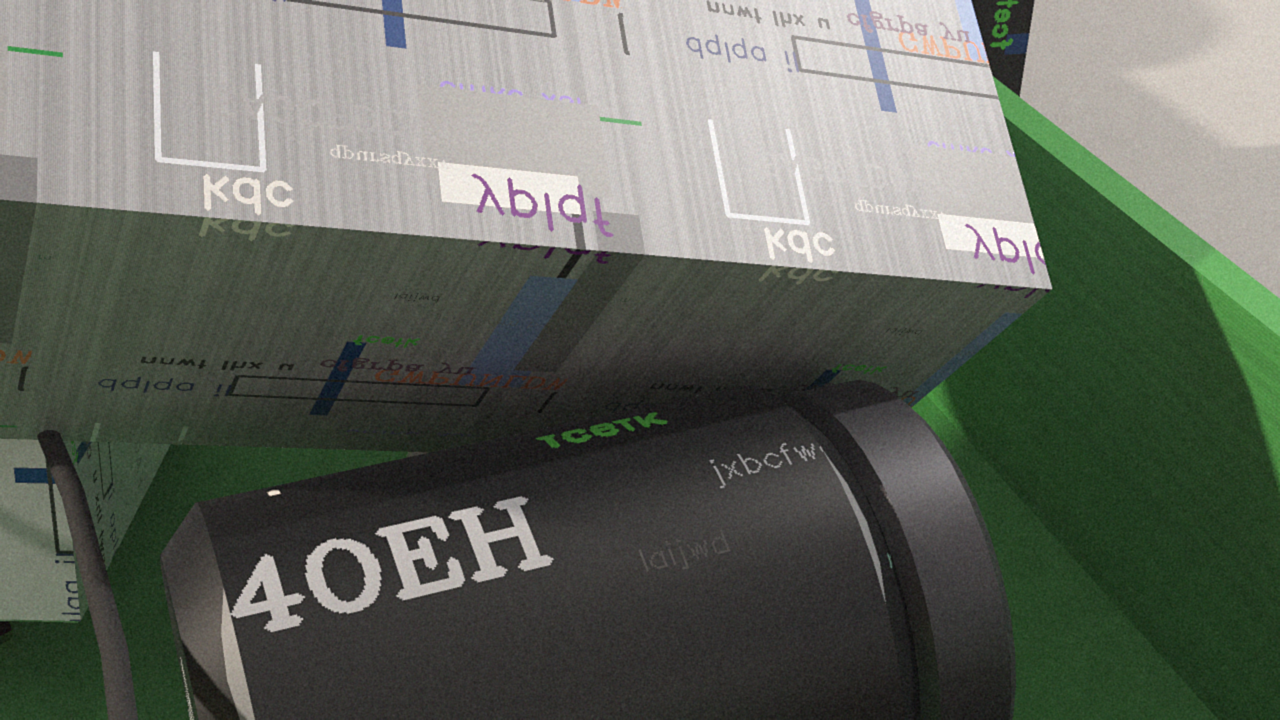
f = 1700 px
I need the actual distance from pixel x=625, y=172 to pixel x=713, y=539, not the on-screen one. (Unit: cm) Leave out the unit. 5.1
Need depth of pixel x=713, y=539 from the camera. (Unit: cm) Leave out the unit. 22.0
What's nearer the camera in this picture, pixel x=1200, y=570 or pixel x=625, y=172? pixel x=625, y=172
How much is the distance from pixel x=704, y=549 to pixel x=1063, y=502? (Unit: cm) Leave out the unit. 12.4
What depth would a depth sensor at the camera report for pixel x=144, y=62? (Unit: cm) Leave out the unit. 20.8
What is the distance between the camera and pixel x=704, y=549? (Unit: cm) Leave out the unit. 21.9
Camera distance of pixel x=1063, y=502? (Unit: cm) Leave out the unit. 32.0
